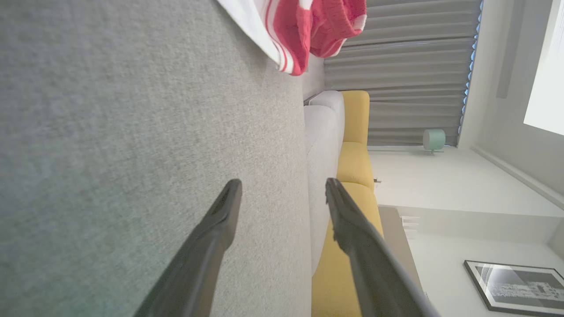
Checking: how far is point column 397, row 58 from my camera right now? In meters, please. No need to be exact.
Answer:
About 3.17 meters.
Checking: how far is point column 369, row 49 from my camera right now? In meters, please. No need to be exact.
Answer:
About 3.22 meters.
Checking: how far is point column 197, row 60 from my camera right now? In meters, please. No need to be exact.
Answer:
About 0.12 meters.
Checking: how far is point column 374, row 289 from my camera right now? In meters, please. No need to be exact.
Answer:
About 0.06 meters.
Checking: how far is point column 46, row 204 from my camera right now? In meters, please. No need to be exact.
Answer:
About 0.07 meters.
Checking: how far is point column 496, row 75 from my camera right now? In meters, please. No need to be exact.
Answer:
About 2.88 meters.
